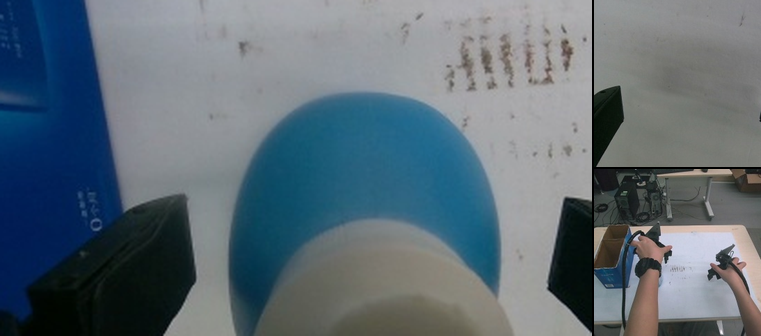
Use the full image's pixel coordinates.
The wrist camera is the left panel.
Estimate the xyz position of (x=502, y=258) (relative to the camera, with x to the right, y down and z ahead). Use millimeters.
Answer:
(127, 56, 230)

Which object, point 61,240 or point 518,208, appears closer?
point 61,240

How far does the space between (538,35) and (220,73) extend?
0.588ft

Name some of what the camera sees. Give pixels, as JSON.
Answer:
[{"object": "white cap", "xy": [367, 238]}]

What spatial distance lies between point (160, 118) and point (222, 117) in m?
0.04

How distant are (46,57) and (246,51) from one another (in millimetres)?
94

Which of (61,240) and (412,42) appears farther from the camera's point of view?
(412,42)

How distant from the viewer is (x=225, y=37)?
227 millimetres

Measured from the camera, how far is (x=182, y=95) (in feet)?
0.77

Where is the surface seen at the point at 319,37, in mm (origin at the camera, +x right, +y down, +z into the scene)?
(13, -72, 222)

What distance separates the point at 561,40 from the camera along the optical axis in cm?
20.9

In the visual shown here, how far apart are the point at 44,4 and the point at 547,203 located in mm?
285

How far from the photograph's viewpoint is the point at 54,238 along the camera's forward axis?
18.7 cm

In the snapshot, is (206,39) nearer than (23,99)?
No

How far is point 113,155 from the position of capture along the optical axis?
24.1cm

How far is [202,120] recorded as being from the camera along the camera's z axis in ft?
0.77

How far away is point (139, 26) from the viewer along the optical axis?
0.23 m

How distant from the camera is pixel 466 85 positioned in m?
0.22
